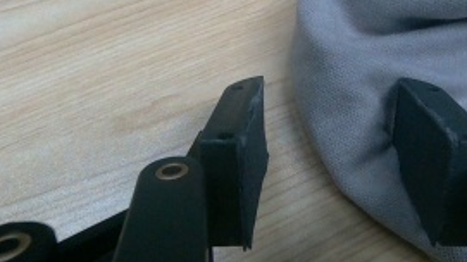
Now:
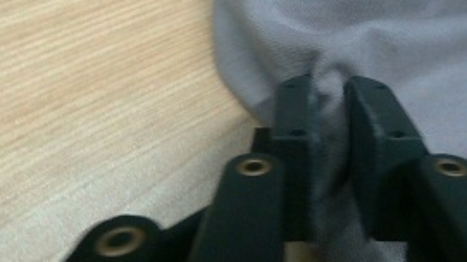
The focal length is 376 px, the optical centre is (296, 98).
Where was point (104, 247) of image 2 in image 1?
on the gripper
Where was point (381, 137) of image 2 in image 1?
on the gripper
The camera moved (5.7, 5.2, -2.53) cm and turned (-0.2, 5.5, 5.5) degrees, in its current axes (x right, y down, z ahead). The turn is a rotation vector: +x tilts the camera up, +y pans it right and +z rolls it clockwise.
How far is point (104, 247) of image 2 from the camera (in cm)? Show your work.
In image 1: it moves with the camera, so can't triangulate
Depth by eye: about 5.8 cm
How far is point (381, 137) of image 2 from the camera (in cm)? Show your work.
In image 1: it moves with the camera, so can't triangulate
Depth by eye: about 7.9 cm
